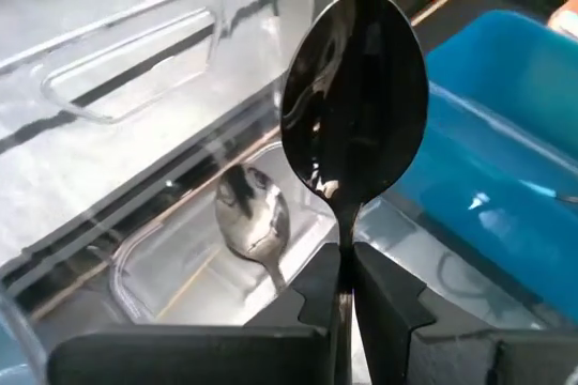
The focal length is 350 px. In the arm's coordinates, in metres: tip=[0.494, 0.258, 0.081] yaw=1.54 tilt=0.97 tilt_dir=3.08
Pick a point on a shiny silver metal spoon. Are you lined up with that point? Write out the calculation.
Shiny silver metal spoon: at (353, 102)
Going straight down, the gripper lands at: (343, 256)
Error right in the image: about 0.000 m
Error up in the image: about 0.029 m
Image right, in the arm's axes = (cos(yaw), sin(yaw)) = (cos(1.54), sin(1.54)) = (0.031, 1.000)
Image up, in the arm's axes = (-sin(yaw), cos(yaw)) = (-1.000, 0.031)
Move = error right * image right + error up * image up = 0.000 * (0.031, 1.000) + 0.029 * (-1.000, 0.031) = (-0.029, 0.001) m
Target = tip + move = (0.494, 0.258) + (-0.029, 0.001) = (0.465, 0.259) m
Length of the move = sqrt((-0.029)^2 + 0.001^2) = 0.029 m
Lined up (within 0.02 m)? 0.029 >= 0.02, so no
